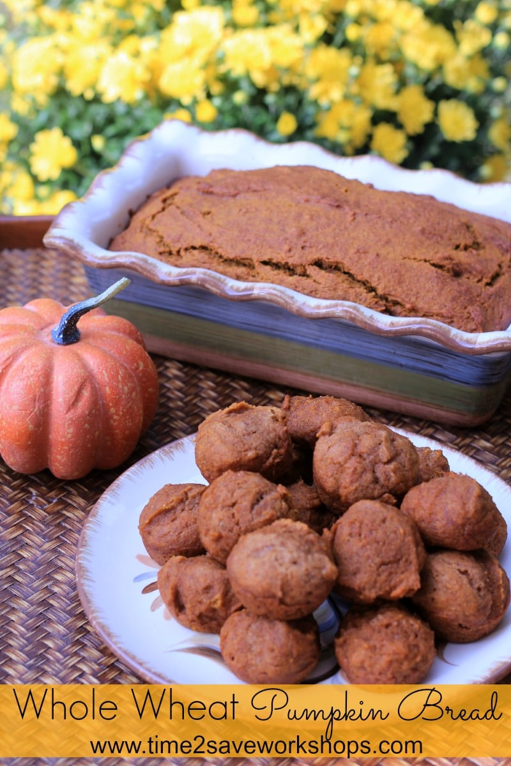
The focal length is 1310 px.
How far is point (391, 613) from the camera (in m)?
0.545
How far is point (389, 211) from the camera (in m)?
0.790
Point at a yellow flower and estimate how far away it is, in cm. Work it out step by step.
Position in the image: (37, 68)
Edge pixels: (38, 103), (41, 37)
Size in the image = √((41 - 38)² + (103 - 37)²) = 66 px
True size ≈ 4.8 cm
Distance from the camera = focal length × true size / size in the image = 1310 × 4.8 / 66 = 95.3 cm
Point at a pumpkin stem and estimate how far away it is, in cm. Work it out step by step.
Position in the image: (81, 309)
Edge pixels: (53, 339), (126, 276)
Size in the image = √((126 - 53)² + (339 - 276)²) = 96 px
True size ≈ 5.0 cm
Distance from the camera = focal length × true size / size in the image = 1310 × 5.0 / 96 = 68.2 cm
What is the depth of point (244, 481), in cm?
56.4
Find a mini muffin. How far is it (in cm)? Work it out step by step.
Position in the image: (282, 570)
Edge pixels: (227, 572), (336, 567)
Size in the image = √((336 - 227)² + (572 - 567)²) = 109 px
True size ≈ 4.4 cm
Distance from the camera = focal length × true size / size in the image = 1310 × 4.4 / 109 = 52.9 cm
